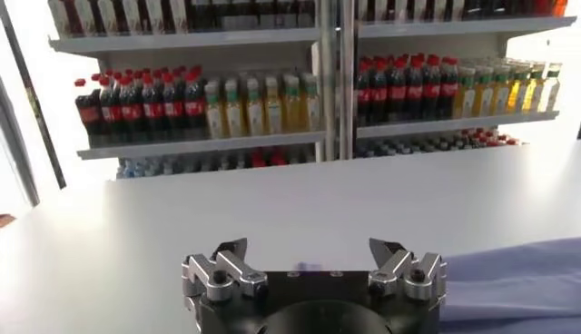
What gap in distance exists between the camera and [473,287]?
28.3 cm

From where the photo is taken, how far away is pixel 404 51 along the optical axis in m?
1.420

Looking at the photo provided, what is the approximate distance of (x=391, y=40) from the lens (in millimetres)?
1387

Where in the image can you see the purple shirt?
[517, 281]

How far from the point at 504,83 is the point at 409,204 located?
1.066 m

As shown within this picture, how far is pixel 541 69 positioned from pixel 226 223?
141.7 centimetres

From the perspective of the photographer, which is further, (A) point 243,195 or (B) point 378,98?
(B) point 378,98

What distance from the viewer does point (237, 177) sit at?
560mm

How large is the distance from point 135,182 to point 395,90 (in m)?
0.958

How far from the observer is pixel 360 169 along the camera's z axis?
1.873 feet

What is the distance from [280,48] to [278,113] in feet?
1.378

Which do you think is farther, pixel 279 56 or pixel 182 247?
pixel 279 56

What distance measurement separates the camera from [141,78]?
3.495ft

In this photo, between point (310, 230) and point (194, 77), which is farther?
point (194, 77)

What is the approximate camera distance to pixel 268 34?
101.1 centimetres

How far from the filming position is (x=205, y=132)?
110.9cm

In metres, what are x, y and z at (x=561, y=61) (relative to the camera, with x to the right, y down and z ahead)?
(1.108, -0.451, 1.216)

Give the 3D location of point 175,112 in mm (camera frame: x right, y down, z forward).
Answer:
(-408, -211, 1061)
